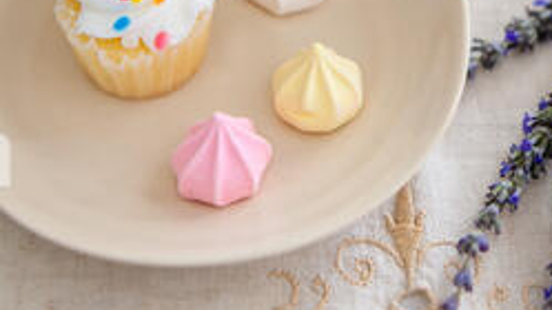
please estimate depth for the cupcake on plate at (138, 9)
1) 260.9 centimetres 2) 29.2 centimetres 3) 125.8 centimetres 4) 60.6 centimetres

4

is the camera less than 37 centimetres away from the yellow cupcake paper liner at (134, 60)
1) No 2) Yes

1

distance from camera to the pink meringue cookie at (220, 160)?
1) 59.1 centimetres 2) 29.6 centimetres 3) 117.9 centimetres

1

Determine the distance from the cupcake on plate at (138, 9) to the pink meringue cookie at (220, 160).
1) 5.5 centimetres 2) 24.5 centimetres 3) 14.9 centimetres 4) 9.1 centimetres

1

